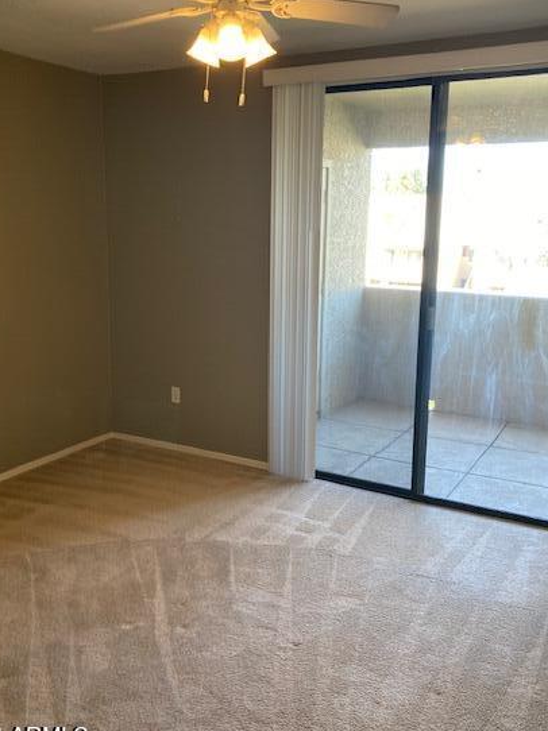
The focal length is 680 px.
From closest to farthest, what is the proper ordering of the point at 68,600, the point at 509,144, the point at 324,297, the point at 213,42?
the point at 213,42
the point at 68,600
the point at 509,144
the point at 324,297

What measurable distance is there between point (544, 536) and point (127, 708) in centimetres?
229

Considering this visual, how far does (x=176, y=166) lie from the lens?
4.30 m

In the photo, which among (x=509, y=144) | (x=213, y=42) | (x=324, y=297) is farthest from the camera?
(x=324, y=297)

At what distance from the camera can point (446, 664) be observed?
2.52m

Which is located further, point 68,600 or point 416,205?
point 416,205

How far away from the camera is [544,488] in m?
3.82

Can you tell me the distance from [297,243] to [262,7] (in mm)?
1743

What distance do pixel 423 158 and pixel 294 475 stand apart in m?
1.99

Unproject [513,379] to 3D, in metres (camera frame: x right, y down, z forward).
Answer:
(1.30, 0.08, 3.72)

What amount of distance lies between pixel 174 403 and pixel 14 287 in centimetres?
129

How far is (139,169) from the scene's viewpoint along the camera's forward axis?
4436 mm

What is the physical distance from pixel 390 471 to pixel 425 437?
0.32 metres

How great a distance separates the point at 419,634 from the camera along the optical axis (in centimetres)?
270

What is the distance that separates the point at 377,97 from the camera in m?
3.73

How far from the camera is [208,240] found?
427 cm

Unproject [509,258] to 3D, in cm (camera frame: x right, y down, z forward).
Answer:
(123, -56, 356)

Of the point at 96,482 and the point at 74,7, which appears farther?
the point at 96,482

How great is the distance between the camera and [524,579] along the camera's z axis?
123 inches

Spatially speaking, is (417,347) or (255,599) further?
(417,347)

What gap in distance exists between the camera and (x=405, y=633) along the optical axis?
106 inches

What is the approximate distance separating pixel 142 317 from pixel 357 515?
1.99 metres

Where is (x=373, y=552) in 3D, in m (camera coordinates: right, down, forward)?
(0.48, 0.90, 3.32)
